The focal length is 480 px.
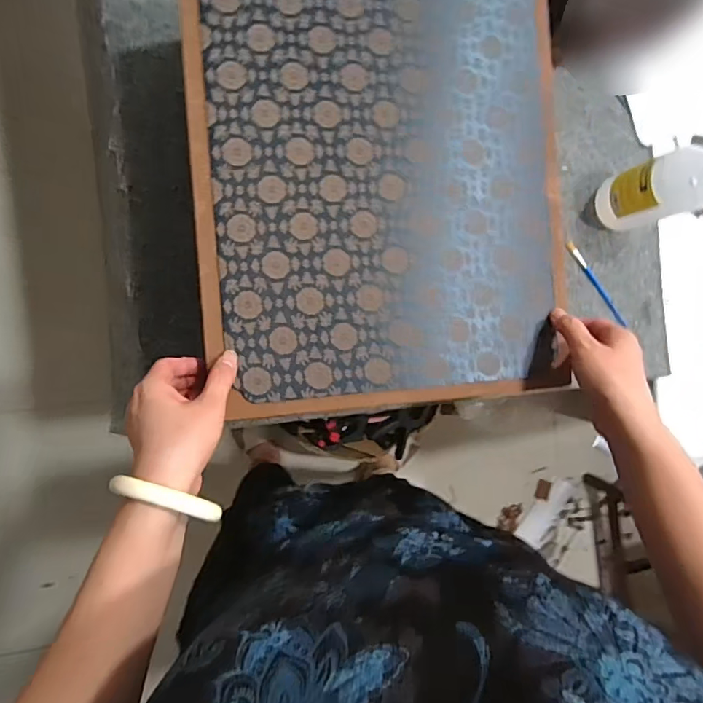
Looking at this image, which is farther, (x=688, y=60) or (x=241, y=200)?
(x=688, y=60)

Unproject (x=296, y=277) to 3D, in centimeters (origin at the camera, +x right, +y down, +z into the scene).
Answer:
(-5.0, -6.8, 43.7)

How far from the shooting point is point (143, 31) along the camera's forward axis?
0.57m

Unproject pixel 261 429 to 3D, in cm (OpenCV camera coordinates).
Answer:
(-23.6, 20.2, 128.0)

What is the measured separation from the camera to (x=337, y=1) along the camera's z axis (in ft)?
1.43

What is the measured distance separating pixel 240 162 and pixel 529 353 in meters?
0.33

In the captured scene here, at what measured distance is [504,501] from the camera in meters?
1.47

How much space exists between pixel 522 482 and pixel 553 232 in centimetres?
116.6

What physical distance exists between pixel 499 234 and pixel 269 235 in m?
0.22

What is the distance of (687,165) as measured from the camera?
1.734 ft

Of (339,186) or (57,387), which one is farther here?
(57,387)

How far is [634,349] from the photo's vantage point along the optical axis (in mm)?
421

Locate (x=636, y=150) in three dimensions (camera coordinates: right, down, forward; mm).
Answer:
(410, -290, 675)

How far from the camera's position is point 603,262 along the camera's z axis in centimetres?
66.9

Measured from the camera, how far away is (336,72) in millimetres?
437

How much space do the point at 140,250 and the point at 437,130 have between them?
36.1 cm

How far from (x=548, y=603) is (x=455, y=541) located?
0.367 ft

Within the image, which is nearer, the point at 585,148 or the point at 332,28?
the point at 332,28

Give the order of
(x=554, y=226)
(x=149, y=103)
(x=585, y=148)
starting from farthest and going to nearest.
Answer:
(x=585, y=148) → (x=149, y=103) → (x=554, y=226)

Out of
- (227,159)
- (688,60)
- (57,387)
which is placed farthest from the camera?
(57,387)

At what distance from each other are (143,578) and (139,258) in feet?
1.22

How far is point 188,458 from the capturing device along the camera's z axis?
35.6 cm

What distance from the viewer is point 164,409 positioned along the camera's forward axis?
1.213 ft
